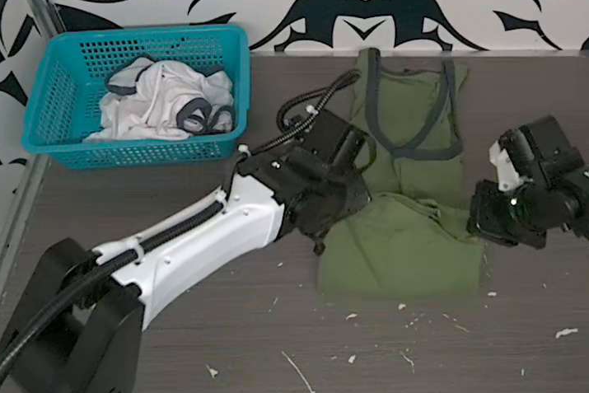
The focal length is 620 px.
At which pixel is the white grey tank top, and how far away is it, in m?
(144, 99), 1.033 m
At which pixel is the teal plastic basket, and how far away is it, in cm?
(67, 80), 112.7 cm
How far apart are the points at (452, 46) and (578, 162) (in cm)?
63.5
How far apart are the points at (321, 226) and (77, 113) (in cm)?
58.7
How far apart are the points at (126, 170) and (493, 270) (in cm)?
61.9
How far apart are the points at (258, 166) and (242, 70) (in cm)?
46.6
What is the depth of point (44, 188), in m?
1.091
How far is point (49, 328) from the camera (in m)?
0.472
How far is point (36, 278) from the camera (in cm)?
47.0
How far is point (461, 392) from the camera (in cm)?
83.3
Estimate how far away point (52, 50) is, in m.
1.108
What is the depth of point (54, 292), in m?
0.496
